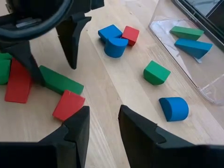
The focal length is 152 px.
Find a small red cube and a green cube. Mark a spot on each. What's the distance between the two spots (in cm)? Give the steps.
Small red cube: at (130, 34), depth ~ 29.5 cm
Green cube: at (156, 73), depth ~ 25.3 cm
Difference in the image plane ~ 8.5 cm
Depth difference = 29.5 - 25.3 = 4.2 cm
Distance = sqrt(difference in the image plane**2 + depth difference**2) = sqrt(8.5**2 + 4.2**2) = 9.5 cm
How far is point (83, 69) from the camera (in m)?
0.259
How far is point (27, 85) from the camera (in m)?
0.213
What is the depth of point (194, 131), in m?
0.229
